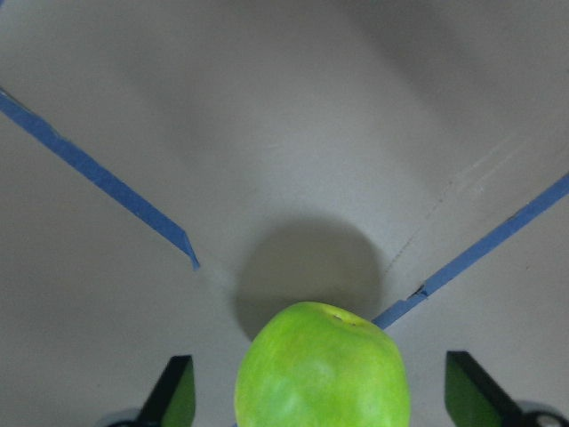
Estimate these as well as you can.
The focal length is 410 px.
The apple seen at (322, 366) and the point at (483, 406): which is further from the camera?
=> apple seen at (322, 366)
depth from camera for the point at (211, 149)
Report lengths in metres.
=> 0.188
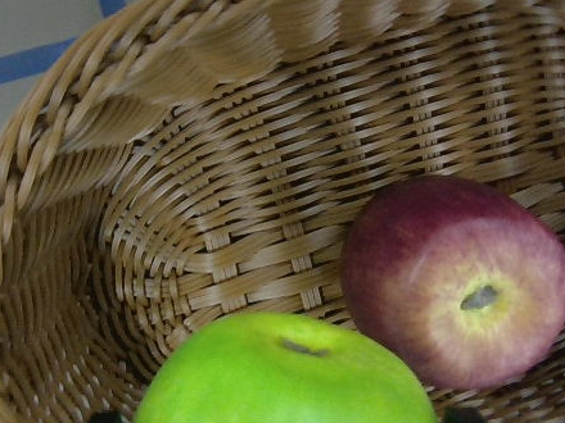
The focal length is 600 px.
The red apple seen at (459, 278) and the point at (270, 364): which is further from the camera?
=> red apple seen at (459, 278)
depth from camera for the basket wall seen at (209, 74)
Report lengths in metres.
=> 0.215
